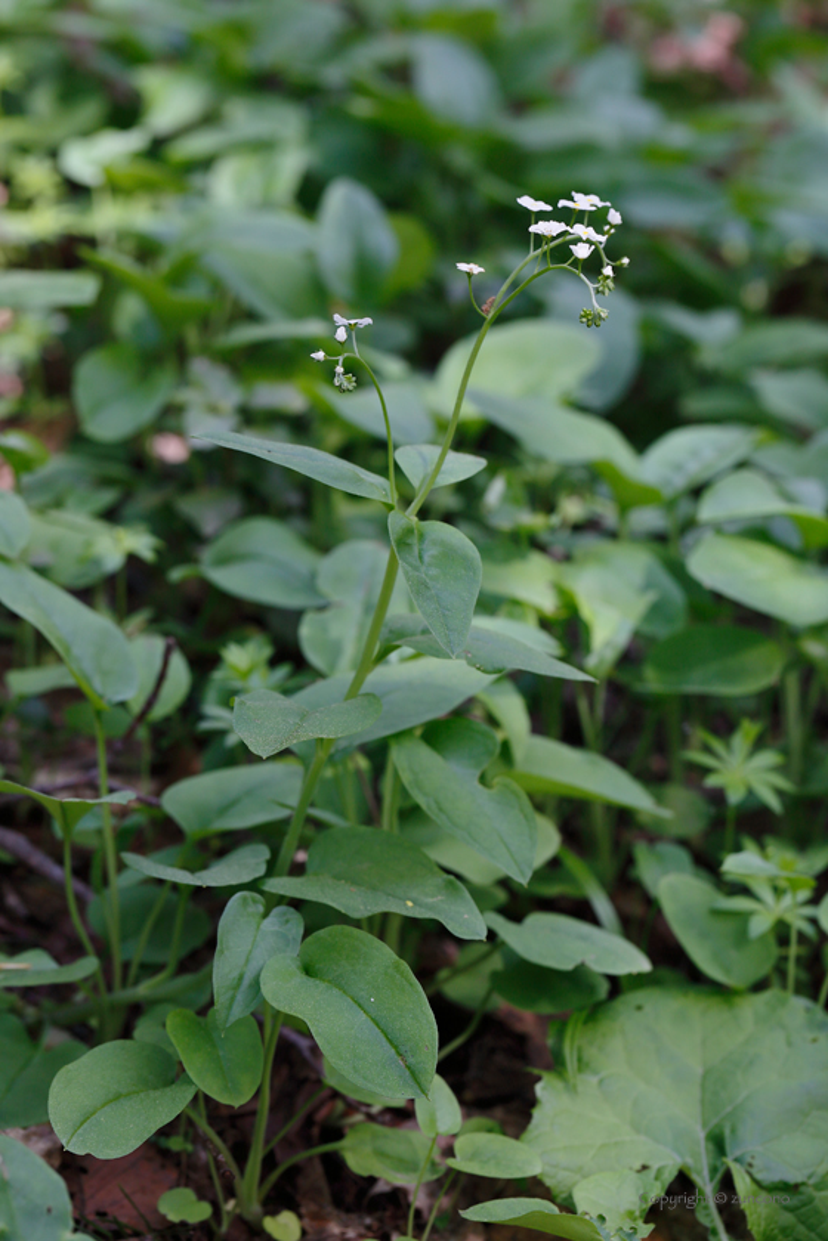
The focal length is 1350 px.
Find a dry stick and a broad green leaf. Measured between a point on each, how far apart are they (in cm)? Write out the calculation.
Dry stick: at (151, 695), depth: about 53.5 cm
Broad green leaf: at (382, 881), depth: about 43.8 cm
Difference in the image plane: about 10.9 cm
Depth difference = 53.5 - 43.8 = 9.7 cm
Distance = sqrt(difference in the image plane^2 + depth difference^2) = sqrt(10.9^2 + 9.7^2) = 14.6 cm
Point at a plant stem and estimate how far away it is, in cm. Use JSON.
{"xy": [110, 859], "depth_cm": 49.6}
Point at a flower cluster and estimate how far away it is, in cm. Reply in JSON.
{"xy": [340, 339], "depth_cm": 40.4}
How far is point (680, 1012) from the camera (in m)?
0.52
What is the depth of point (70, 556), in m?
0.61
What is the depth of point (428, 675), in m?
0.48
